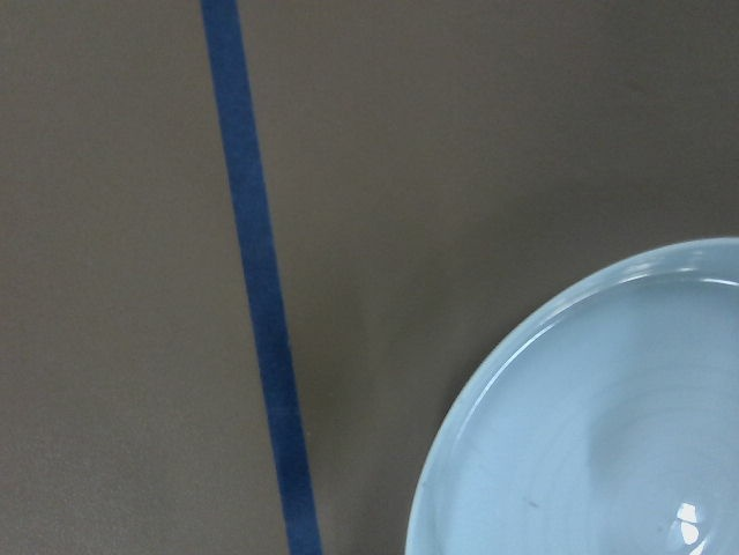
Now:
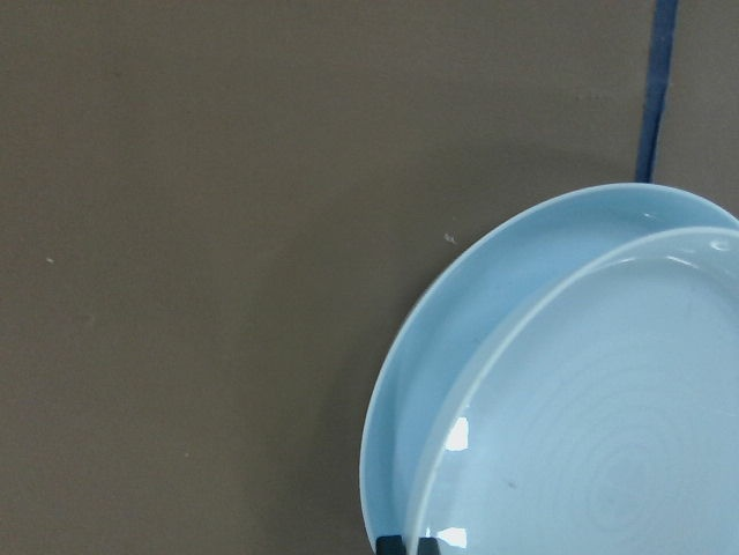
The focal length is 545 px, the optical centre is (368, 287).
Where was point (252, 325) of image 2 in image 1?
out of view
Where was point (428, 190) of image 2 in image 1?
out of view
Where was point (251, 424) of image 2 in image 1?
out of view
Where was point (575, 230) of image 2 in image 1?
out of view
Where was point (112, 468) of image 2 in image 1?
out of view
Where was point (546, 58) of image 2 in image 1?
out of view
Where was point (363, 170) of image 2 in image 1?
out of view
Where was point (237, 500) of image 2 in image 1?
out of view
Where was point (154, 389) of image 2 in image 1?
out of view
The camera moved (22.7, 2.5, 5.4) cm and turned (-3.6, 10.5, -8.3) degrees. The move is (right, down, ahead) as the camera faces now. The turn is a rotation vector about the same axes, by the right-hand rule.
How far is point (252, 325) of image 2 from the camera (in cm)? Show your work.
Match in image 1: out of view, so can't triangulate
Depth by eye ≈ 17.9 cm
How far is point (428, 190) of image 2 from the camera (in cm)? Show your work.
Match in image 1: out of view, so can't triangulate
Depth by eye ≈ 18.6 cm
